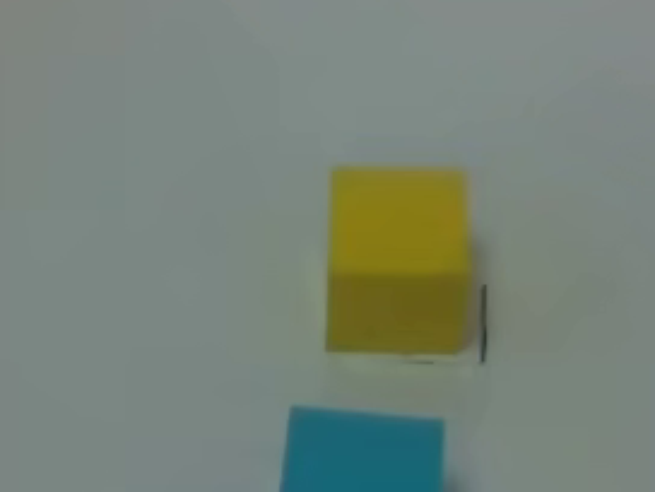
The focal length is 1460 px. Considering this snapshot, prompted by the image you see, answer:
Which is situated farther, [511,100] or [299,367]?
[511,100]

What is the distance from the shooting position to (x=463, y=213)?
1.398 feet

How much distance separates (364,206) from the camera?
0.427 meters

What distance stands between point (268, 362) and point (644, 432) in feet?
0.368

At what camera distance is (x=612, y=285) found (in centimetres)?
46.5

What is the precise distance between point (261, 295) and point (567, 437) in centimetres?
10.3

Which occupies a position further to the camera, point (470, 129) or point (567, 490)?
point (470, 129)

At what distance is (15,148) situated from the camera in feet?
1.624

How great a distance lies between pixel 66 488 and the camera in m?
0.407

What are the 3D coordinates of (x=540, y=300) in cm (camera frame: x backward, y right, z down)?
(-46.0, 6.7, 1.7)

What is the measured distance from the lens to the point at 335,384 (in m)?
0.435

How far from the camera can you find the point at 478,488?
41.3 cm

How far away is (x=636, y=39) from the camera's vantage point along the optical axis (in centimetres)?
54.5

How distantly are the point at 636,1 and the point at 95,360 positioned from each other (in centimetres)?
25.5

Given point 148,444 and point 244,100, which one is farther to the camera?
point 244,100

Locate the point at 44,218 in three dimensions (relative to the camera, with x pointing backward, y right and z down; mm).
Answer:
(-474, -92, -9)

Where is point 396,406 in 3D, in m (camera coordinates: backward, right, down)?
(-0.431, 0.020, 0.047)

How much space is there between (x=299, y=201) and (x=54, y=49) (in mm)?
114

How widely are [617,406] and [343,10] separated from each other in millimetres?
194

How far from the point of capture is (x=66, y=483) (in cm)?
40.8

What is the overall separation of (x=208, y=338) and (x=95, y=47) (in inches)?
5.53
